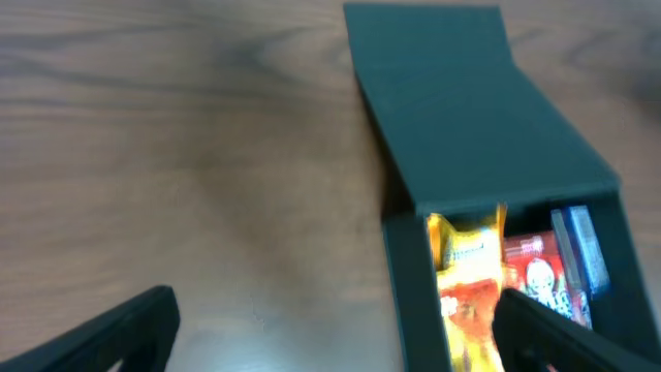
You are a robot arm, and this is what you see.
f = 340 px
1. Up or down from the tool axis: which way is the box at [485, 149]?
You'd move down.
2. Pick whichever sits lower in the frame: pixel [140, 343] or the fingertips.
Pixel [140, 343] is lower in the frame.
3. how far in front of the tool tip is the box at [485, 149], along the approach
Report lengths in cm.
About 21.3 cm, forward only.
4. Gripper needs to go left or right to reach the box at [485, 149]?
My answer: right.
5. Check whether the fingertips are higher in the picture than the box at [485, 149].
No.
